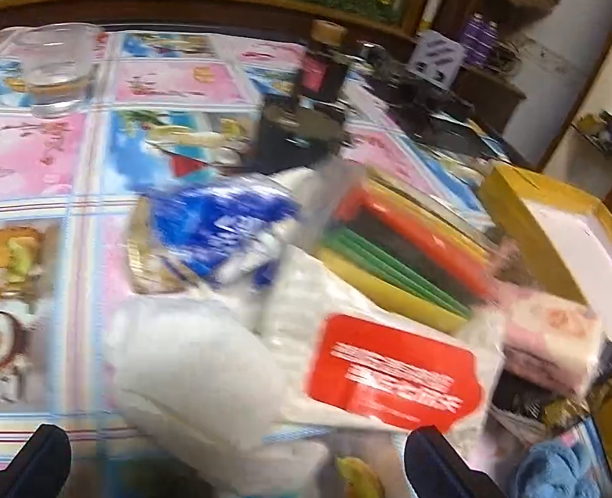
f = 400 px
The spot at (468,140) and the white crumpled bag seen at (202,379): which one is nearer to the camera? The white crumpled bag seen at (202,379) sits closer.
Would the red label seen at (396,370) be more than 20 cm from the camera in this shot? Nope
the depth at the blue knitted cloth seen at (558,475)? About 13.6 cm.
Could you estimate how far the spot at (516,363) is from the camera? It's about 16.7 cm away.
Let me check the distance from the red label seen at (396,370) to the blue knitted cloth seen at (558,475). About 10.1 cm apart.
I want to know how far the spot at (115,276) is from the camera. Looks like 19.0 cm.
